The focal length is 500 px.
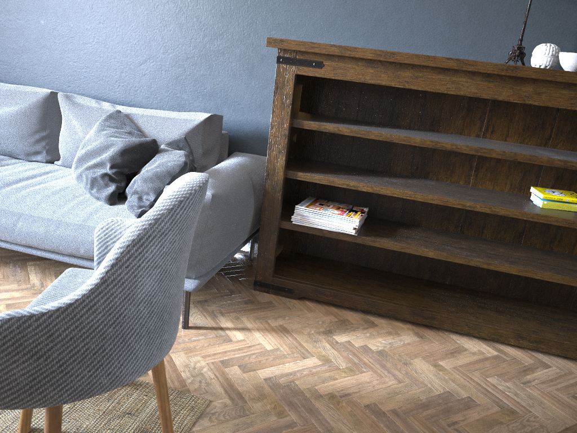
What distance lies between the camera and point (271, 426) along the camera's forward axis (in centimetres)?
157

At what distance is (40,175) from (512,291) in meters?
2.41

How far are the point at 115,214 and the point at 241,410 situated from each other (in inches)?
37.8

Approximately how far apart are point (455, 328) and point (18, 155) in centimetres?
238

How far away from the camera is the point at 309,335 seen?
2.12 meters

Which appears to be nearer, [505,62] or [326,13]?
[505,62]

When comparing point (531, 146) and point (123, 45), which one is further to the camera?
point (123, 45)

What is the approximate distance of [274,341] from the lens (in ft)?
6.69

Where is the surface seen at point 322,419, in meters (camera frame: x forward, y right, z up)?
(1.63, 0.11, -0.64)

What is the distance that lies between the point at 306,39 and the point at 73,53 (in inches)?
53.2

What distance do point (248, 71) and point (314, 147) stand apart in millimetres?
524

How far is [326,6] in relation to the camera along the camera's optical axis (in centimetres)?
240

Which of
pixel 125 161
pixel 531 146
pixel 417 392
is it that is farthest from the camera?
pixel 531 146

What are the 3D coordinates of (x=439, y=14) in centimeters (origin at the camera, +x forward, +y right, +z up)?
(228, 69, 96)

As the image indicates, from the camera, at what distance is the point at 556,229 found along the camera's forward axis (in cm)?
237

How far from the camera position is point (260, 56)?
8.38 ft

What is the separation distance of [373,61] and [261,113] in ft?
2.60

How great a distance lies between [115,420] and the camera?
4.97 ft

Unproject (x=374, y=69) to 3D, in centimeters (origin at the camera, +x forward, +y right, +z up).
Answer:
(202, 35, 63)

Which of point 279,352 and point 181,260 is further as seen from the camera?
point 279,352

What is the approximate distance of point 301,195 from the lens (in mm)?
2657

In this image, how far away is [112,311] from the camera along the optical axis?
104 centimetres

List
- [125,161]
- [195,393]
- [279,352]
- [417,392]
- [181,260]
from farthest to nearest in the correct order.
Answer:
[125,161]
[279,352]
[417,392]
[195,393]
[181,260]
